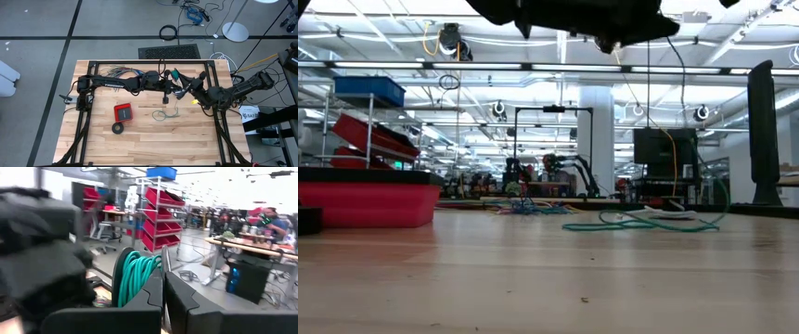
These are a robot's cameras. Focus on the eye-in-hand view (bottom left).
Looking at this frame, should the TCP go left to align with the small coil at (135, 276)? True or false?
True
